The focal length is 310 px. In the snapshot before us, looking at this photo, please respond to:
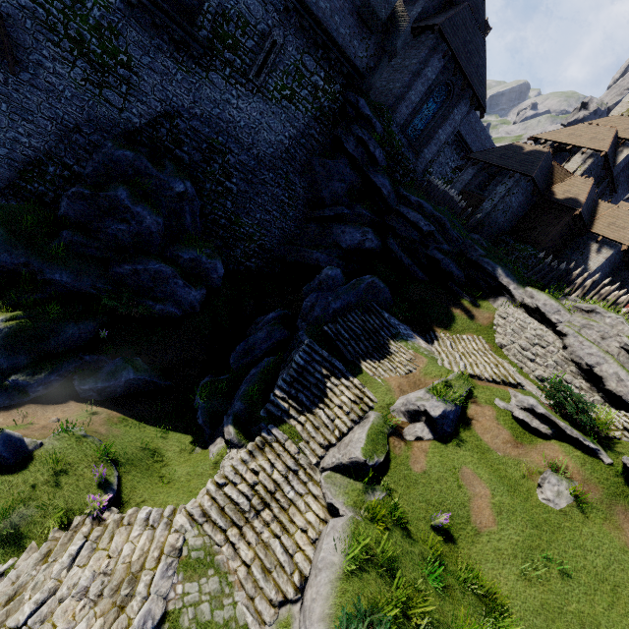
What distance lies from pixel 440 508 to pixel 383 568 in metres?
3.68

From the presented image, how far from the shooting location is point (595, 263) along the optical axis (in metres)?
24.5

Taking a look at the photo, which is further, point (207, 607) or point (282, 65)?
point (282, 65)

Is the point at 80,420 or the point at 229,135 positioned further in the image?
the point at 229,135

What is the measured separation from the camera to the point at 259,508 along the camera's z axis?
9.59 m

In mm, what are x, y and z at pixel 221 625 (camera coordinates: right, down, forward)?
(-2179, 7298, 7379)

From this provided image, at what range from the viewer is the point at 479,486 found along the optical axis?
1071 cm

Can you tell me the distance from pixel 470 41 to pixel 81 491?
30298 mm

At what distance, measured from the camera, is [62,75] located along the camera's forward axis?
1391 cm

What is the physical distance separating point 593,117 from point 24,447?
116719 mm

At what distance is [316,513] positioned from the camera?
32.1 ft

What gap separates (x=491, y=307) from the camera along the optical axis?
20688 mm

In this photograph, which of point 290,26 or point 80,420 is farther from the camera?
point 290,26

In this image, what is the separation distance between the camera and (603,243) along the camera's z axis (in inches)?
963

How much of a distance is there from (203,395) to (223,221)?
36.5 ft

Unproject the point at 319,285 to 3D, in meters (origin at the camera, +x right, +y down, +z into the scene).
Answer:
(0.31, -1.68, 18.17)

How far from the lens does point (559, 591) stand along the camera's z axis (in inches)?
343

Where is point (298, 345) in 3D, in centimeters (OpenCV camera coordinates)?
(-80, 152, 1543)

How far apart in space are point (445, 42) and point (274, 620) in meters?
27.7

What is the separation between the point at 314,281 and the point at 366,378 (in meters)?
6.86

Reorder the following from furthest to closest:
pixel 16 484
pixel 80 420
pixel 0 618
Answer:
pixel 80 420, pixel 16 484, pixel 0 618

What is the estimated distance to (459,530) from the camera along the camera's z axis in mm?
9961

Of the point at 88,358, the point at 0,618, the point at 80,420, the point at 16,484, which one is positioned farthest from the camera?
the point at 88,358
